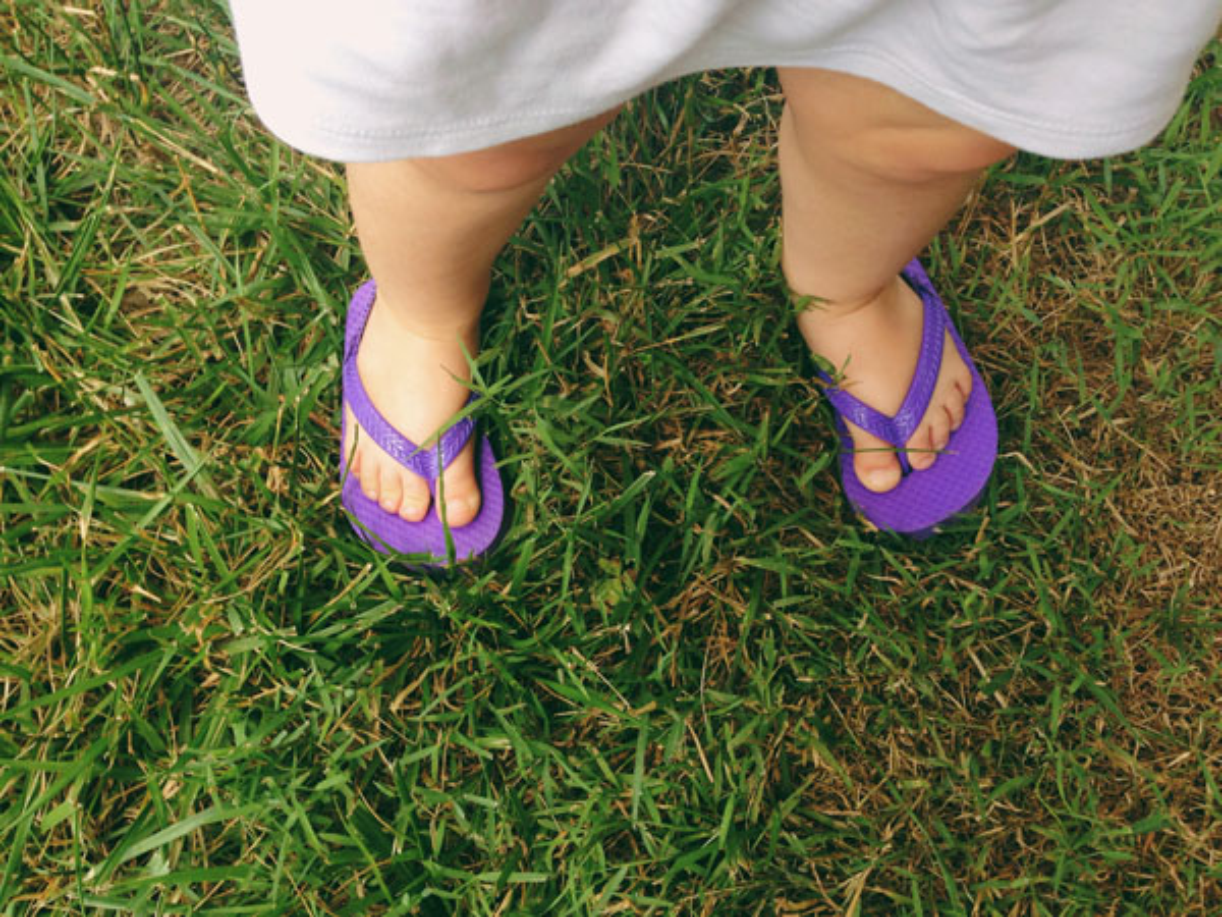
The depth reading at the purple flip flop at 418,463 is 607mm.
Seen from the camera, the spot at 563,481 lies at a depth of 617mm.
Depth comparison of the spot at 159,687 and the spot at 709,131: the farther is the spot at 709,131.
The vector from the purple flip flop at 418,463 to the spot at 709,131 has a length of 216mm.
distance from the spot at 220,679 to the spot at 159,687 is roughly 25mm
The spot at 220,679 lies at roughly 592mm from the camera.
